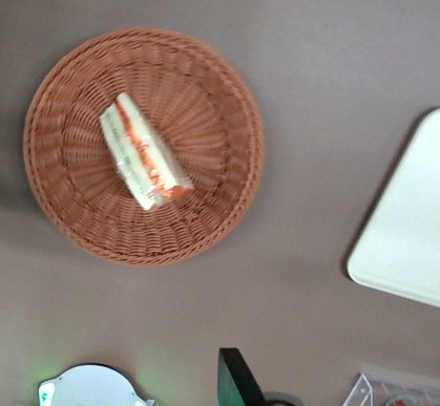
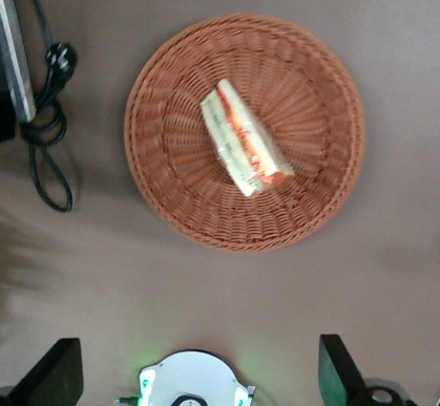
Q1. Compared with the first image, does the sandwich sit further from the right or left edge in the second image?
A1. left

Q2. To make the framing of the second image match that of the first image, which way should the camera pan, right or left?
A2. right

